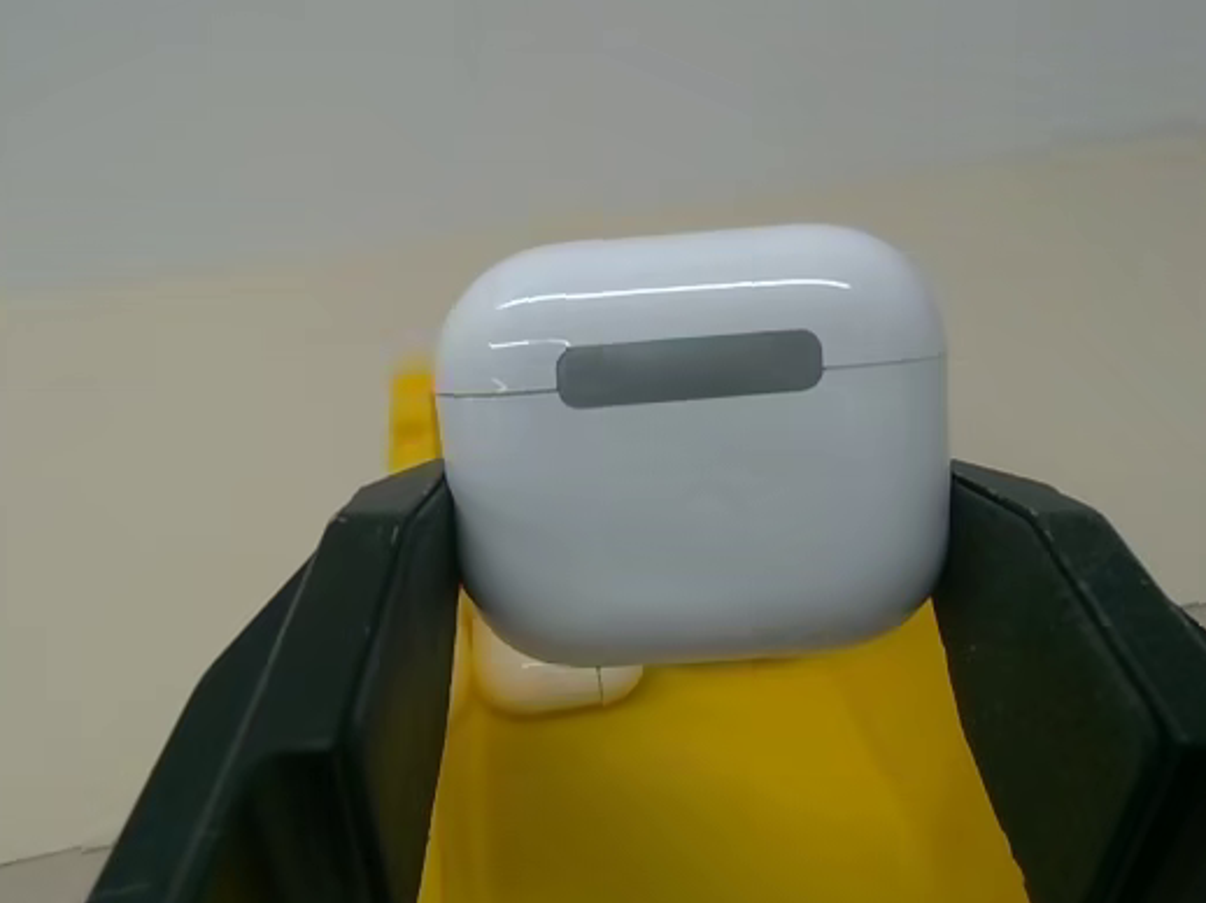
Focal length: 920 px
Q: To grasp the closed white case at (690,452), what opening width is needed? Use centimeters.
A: It measures about 4.7 cm.
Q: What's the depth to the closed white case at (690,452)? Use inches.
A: I'd say 3.3 in.
